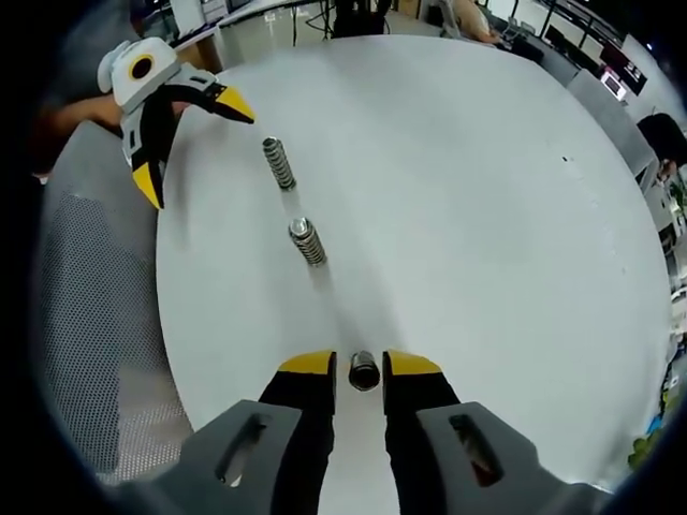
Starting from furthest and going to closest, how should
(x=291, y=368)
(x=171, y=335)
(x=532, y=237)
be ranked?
(x=532, y=237), (x=171, y=335), (x=291, y=368)

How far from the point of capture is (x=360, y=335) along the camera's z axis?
158 mm

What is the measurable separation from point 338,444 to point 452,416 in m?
0.13

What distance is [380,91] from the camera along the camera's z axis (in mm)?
259

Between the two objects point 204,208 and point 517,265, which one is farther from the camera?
point 204,208

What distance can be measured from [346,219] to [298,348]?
110 mm

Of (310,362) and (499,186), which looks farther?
(499,186)

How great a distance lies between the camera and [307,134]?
228 mm

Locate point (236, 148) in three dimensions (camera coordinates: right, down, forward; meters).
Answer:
(-0.140, -0.124, 0.228)

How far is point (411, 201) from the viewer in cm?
19.5

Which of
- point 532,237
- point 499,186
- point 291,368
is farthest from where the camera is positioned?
point 499,186

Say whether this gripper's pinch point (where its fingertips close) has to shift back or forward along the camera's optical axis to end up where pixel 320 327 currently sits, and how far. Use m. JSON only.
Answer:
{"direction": "forward", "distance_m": 0.035}

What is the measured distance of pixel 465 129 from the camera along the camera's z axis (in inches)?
9.16

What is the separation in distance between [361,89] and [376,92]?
23mm

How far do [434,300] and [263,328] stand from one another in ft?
0.44

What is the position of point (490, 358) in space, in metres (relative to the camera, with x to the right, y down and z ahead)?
(0.112, 0.088, 0.146)

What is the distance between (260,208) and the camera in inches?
7.72

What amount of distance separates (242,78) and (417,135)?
36.2cm

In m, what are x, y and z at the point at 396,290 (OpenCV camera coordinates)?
(0.033, 0.029, 0.168)

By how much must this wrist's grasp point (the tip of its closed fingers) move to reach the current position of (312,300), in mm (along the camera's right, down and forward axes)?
(-34, -25, 41)

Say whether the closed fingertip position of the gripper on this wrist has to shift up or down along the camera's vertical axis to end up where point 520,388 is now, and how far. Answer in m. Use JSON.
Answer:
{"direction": "down", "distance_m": 0.061}

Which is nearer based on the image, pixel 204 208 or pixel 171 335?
pixel 171 335

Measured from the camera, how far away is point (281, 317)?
0.535 feet

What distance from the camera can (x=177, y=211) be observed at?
0.660 feet

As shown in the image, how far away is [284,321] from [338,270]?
0.188 feet

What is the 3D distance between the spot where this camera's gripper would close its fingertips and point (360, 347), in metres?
0.03

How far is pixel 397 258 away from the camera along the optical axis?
177 mm
